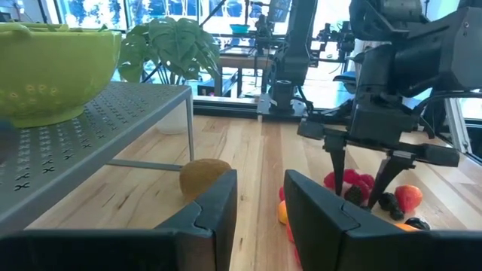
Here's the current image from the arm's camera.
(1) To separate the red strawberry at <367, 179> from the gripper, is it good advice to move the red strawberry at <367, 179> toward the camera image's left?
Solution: No
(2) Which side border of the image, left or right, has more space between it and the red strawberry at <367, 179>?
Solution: Left
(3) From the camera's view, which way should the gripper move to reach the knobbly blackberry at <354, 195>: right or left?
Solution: Right
